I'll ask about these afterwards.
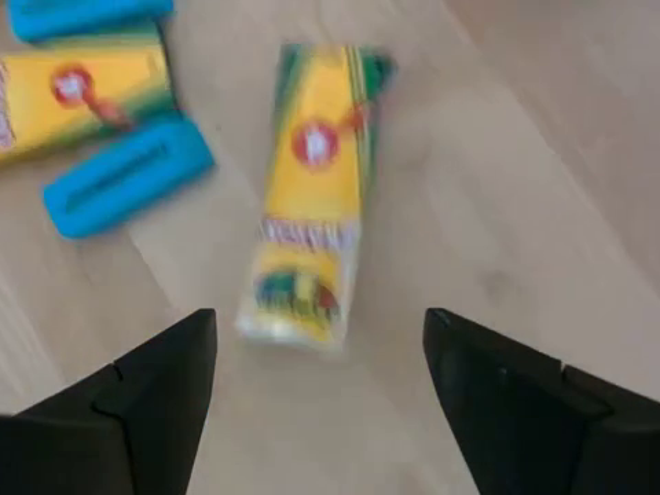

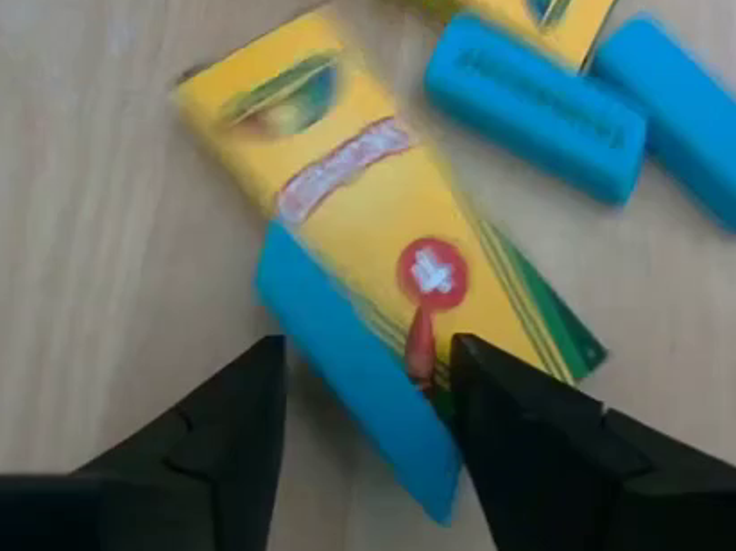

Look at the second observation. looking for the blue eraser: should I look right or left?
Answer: right
